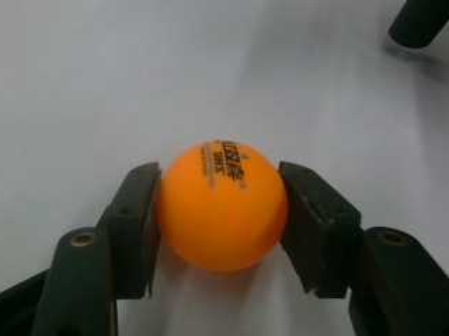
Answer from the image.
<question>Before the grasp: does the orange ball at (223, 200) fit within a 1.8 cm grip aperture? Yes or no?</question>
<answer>no</answer>
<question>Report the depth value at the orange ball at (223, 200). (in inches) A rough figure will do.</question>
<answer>3 in</answer>
